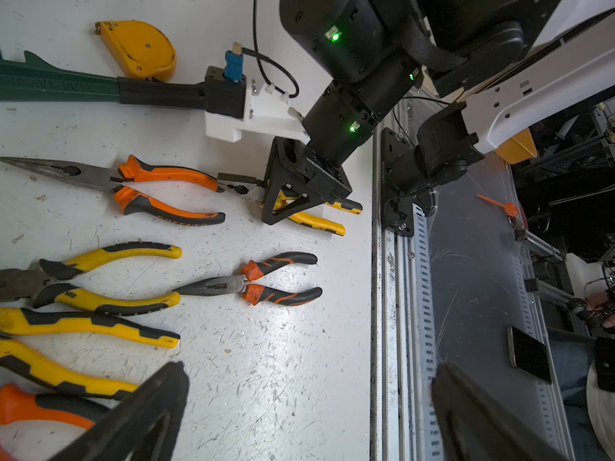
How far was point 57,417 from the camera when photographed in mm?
178

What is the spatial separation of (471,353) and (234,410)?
0.414m

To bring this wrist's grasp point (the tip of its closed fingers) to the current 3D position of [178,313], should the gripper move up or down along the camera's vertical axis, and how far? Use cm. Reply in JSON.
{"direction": "down", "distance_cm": 2.3}

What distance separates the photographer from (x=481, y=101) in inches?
12.34

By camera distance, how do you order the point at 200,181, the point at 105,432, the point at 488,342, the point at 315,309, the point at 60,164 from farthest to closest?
1. the point at 488,342
2. the point at 315,309
3. the point at 200,181
4. the point at 60,164
5. the point at 105,432

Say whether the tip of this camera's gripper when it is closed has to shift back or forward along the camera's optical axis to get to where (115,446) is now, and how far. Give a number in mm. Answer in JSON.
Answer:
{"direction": "back", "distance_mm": 33}

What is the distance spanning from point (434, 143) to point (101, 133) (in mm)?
390

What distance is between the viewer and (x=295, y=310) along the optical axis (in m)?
0.306

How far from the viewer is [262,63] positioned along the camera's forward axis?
14.93 inches

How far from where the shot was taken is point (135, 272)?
23.4cm

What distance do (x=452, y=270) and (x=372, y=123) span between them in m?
0.375

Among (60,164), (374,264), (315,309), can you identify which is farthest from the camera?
(374,264)

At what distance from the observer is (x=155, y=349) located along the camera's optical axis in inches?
8.96

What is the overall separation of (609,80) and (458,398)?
349 millimetres

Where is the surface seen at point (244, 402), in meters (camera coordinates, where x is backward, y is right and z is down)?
(-0.253, -0.061, 0.157)

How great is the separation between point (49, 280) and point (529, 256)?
3.105 ft

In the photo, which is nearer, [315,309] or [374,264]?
[315,309]

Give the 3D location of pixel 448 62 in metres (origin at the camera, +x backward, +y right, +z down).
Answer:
(-0.172, 0.095, -0.106)

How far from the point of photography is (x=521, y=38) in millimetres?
161

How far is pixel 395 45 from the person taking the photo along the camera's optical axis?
18.3cm

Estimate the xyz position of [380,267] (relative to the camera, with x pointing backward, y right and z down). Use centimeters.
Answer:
(-39.4, 11.3, 5.4)

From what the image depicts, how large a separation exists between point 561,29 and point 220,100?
250mm

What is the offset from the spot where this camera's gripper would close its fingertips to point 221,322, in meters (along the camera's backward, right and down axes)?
(-0.166, -0.088, 0.037)

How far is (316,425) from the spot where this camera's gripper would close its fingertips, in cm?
24.1

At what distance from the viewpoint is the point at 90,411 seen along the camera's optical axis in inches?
7.38

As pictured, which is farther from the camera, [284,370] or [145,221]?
[284,370]
